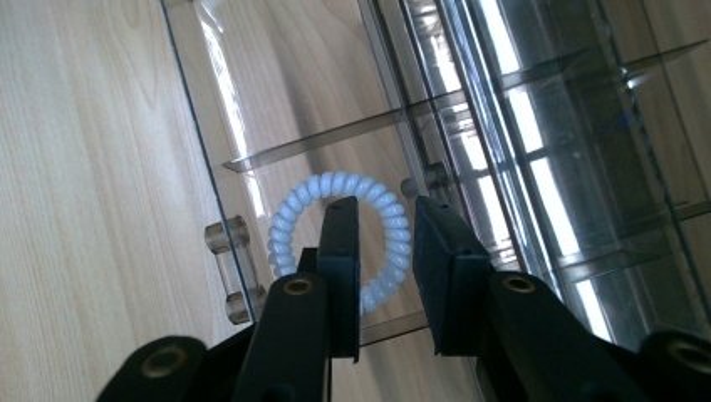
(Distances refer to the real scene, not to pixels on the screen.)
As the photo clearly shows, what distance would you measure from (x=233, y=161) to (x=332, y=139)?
5.8cm

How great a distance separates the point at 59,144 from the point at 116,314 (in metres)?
0.102

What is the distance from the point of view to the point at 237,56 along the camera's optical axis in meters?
0.212

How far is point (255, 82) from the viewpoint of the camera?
0.211m

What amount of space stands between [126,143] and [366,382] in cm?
19.2

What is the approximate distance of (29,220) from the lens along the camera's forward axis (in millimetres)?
204

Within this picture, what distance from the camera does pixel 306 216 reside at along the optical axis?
206mm

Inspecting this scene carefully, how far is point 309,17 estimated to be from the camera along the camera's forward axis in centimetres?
21.4

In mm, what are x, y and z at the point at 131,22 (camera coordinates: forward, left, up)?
(212, 131, 104)

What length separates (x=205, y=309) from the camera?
0.203 meters

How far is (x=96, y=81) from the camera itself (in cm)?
20.9

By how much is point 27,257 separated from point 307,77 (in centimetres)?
18.7

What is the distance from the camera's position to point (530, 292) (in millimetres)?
68

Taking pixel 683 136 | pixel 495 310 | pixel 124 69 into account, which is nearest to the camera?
pixel 495 310

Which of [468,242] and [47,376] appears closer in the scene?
[468,242]

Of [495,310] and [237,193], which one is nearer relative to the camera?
[495,310]

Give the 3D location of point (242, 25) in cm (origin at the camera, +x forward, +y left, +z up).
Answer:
(21.3, 6.6, 10.3)
